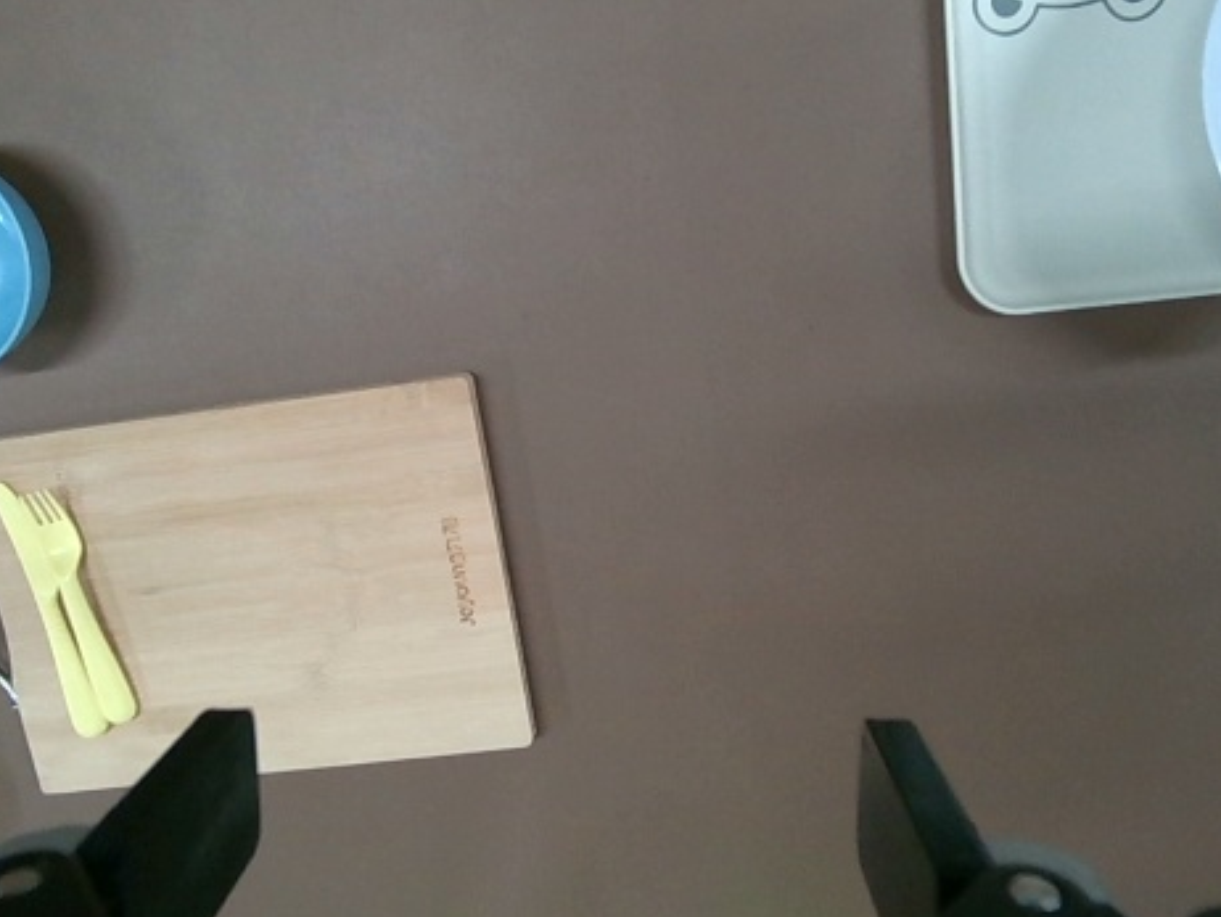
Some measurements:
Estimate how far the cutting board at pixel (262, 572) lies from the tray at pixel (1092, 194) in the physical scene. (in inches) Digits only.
21.2
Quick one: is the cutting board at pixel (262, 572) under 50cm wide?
Yep
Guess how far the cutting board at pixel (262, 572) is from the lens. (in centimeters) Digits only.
62.8
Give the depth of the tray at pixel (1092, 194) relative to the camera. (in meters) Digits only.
0.574
